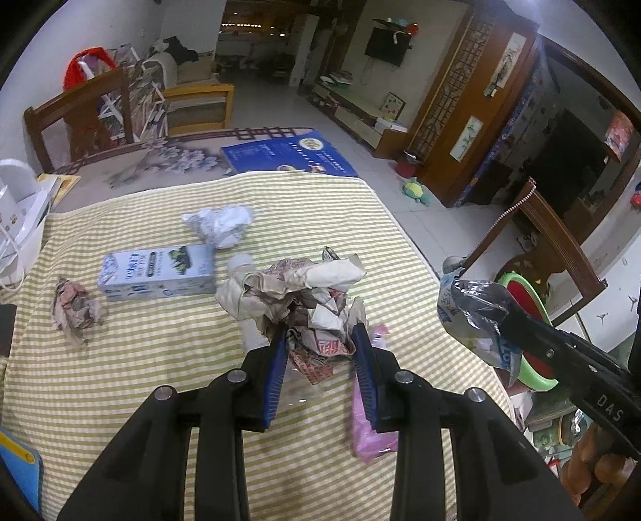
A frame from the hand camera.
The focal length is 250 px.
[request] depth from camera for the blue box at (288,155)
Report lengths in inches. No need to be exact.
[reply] Depth: 19 in.
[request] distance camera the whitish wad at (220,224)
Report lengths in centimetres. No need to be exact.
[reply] Around 28 cm.
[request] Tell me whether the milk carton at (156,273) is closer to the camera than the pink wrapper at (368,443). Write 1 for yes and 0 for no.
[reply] 0
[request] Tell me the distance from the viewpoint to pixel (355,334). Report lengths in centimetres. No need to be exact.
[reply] Depth: 11 cm.
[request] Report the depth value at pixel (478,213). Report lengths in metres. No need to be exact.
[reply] It's roughly 2.40 m from the lens.
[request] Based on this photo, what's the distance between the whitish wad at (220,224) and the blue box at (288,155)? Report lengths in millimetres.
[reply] 284 mm or so.
